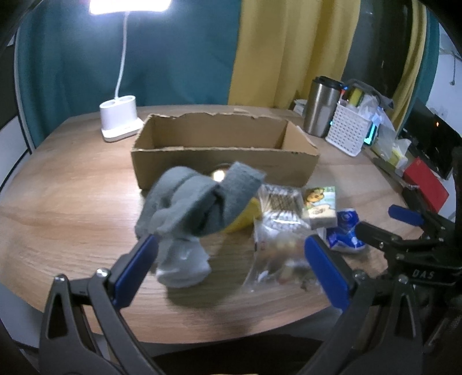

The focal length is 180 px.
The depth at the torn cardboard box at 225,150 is 20.4 centimeters.
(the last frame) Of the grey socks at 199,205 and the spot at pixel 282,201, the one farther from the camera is the spot at pixel 282,201.
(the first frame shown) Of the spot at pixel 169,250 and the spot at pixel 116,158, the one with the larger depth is the spot at pixel 116,158.
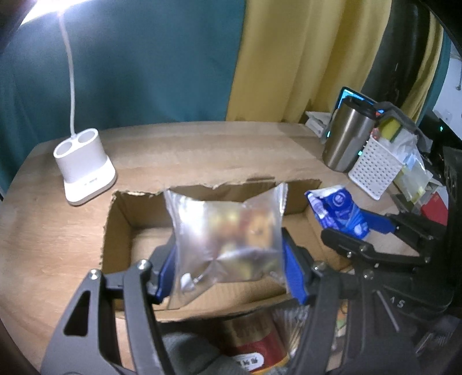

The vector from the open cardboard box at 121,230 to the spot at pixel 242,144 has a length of 29.1 centimeters.
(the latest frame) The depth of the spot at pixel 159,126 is 38.6 centimeters.
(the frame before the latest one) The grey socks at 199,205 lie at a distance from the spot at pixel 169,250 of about 4.9 centimeters.
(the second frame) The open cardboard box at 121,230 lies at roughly 16.0 centimeters from the camera.
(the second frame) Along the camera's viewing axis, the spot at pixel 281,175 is 32.0 centimeters out.
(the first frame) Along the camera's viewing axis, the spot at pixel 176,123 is 28.4 centimeters out.
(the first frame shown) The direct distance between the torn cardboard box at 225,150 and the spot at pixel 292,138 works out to 16.2 centimeters.
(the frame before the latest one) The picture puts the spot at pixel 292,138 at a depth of 30.2 centimeters.
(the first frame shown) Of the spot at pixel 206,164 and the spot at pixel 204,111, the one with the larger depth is the spot at pixel 204,111.
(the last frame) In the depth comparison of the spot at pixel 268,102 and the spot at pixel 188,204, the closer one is the spot at pixel 188,204.
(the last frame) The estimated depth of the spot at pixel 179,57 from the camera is 27.8 centimeters.
